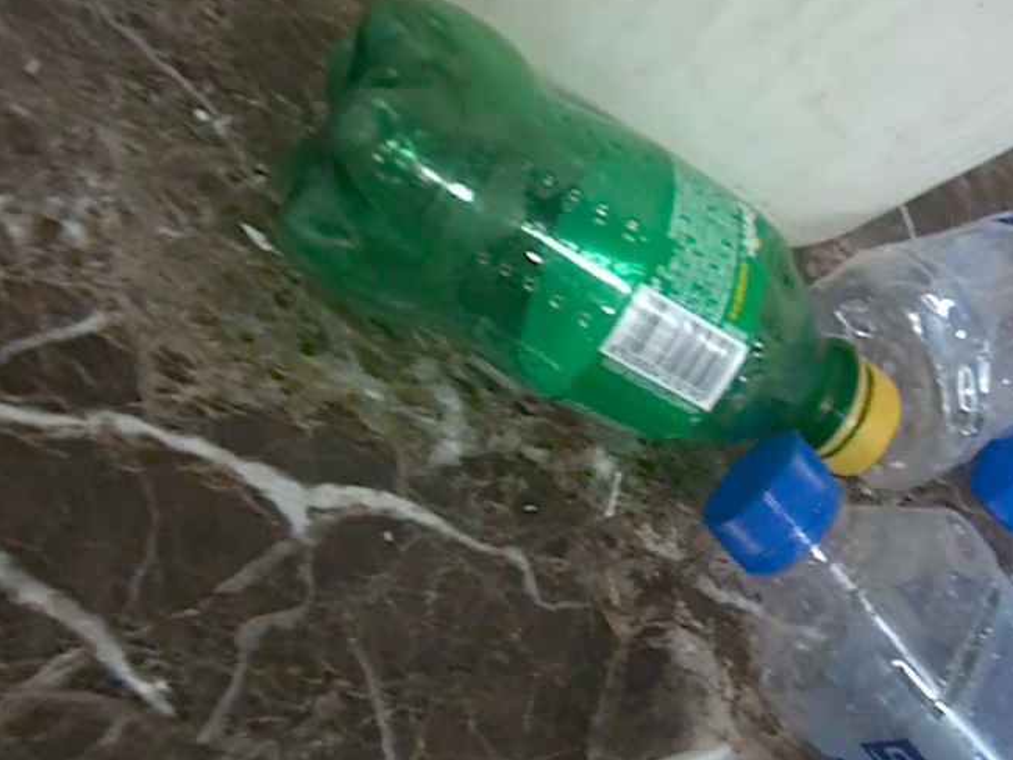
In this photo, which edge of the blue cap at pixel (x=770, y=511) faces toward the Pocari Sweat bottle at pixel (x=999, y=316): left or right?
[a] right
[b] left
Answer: [a]
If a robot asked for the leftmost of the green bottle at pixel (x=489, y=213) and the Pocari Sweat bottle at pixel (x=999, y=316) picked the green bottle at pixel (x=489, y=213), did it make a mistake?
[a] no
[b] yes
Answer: [a]
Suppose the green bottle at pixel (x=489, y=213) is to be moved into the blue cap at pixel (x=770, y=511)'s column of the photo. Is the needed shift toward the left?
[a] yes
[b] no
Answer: [b]
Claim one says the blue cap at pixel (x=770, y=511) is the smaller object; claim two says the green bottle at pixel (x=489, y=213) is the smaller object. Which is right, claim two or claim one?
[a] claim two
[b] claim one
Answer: [b]
